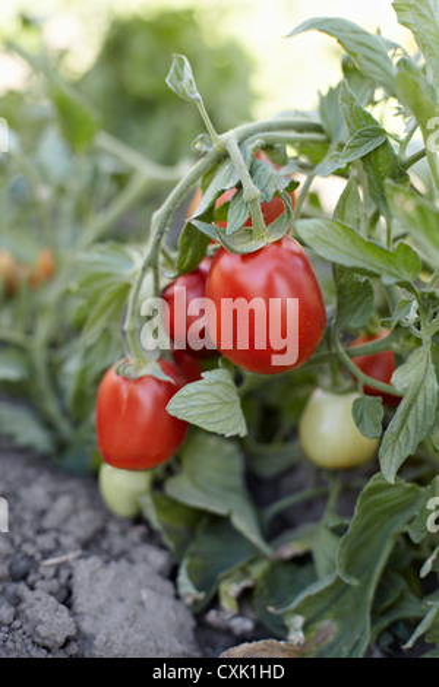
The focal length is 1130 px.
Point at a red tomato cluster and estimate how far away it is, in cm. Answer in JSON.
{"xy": [211, 279], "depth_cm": 53.5}
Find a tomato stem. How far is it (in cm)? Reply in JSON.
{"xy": [180, 196], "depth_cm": 55.5}
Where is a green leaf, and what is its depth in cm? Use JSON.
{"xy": [357, 569], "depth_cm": 58.6}
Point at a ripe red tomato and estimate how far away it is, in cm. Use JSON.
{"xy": [265, 287], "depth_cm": 51.5}
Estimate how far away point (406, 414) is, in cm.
51.3
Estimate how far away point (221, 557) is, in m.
0.64
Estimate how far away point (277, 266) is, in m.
0.52
